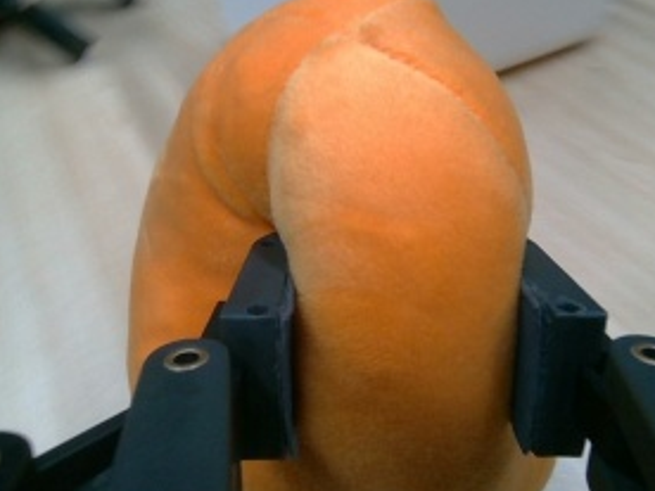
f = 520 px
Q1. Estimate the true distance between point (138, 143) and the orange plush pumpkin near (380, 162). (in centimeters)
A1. ~26.2 centimeters.

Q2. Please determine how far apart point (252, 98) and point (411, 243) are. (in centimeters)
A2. ~3.9 centimeters.

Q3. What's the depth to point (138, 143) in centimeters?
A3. ~30.3 centimeters.

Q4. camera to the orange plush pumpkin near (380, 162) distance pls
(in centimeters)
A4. ~7.4 centimeters.

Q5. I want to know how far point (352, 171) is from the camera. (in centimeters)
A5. ~7.4 centimeters.

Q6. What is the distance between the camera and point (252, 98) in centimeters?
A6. ~8.9 centimeters.

